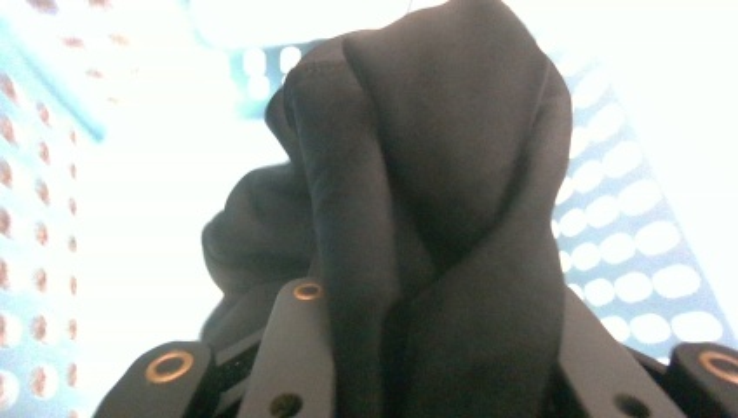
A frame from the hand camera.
Prompt: Point 660,131 nearer to the lens than the black cloth seen at 418,175? Return JSON.
Response: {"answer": false}

Prompt: Depth comparison between point 80,389 and point 371,270: which is farther? Return JSON.
Response: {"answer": "point 80,389"}

Prompt: Is point 143,333 nearer than 6cm to the camera or not? Return JSON.
Response: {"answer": false}

Prompt: For point 430,206 and point 91,330, which is farther from the camera? Return JSON.
Response: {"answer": "point 91,330"}

